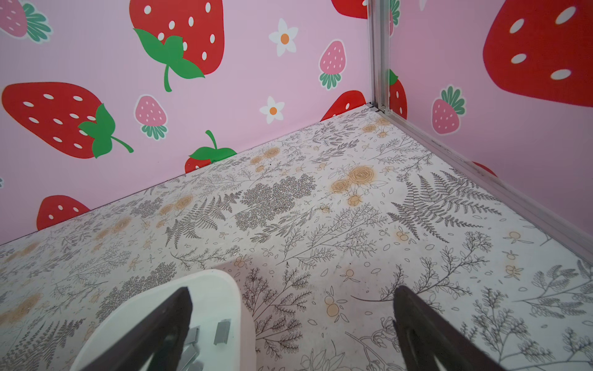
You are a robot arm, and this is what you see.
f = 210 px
Of the spot at pixel x=362, y=179 and the spot at pixel x=191, y=194, the more distant from the viewpoint is the spot at pixel x=191, y=194.
From where the picture was taken, the spot at pixel x=443, y=20 is about 31.9 centimeters away.
Of the spot at pixel x=142, y=255 and the spot at pixel x=216, y=61, the camera is closer to the spot at pixel x=142, y=255.
From the lens, the spot at pixel x=134, y=317 is about 22.2 centimeters away.
The camera depth at the spot at pixel x=493, y=36 is 25.9 centimeters.
